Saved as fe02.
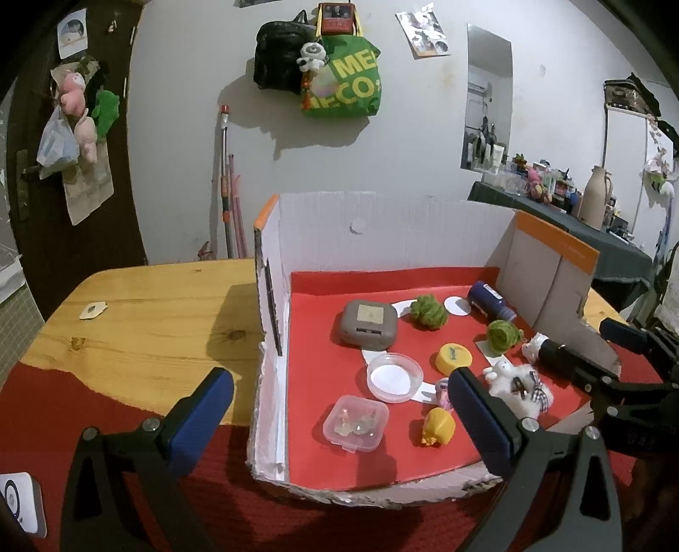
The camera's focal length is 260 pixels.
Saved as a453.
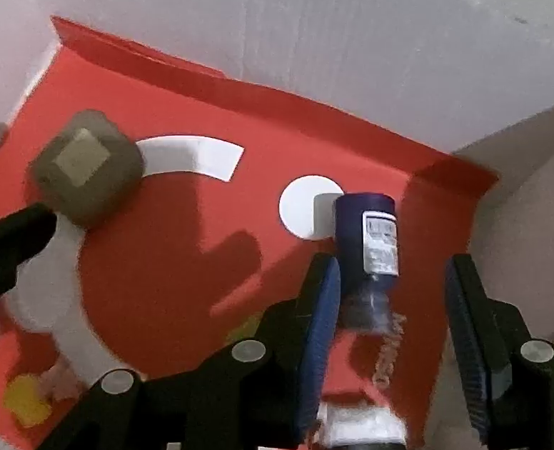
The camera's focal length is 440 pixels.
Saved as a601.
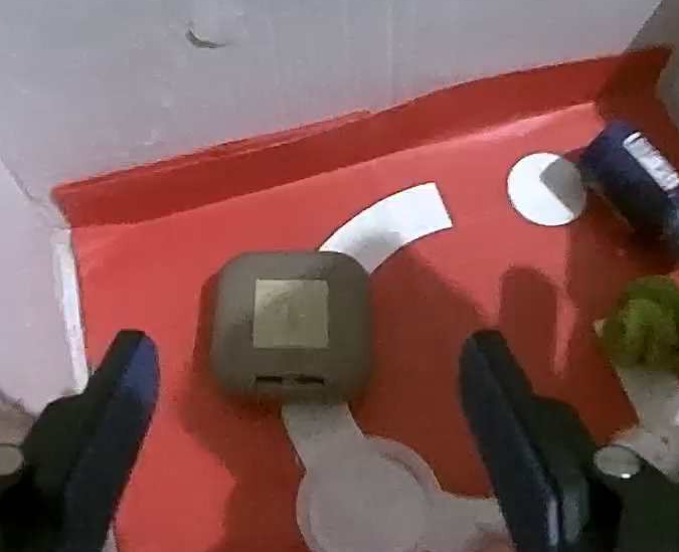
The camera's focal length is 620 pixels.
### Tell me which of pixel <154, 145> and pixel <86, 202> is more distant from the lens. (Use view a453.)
pixel <154, 145>

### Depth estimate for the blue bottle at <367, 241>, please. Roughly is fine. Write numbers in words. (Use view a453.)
one hundred seventy-four millimetres

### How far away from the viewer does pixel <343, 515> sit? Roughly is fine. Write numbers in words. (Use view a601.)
one hundred seventy-five millimetres

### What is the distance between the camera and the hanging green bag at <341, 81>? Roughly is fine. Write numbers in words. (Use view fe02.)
seven hundred forty-two millimetres

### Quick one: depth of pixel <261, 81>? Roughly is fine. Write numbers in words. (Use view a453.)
one hundred ninety-five millimetres

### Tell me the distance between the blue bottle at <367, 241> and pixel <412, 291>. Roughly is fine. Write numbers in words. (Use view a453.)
forty-one millimetres

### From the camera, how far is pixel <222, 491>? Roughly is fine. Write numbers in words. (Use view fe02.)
one hundred nine millimetres

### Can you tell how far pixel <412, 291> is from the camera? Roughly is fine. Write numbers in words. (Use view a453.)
one hundred ninety-five millimetres

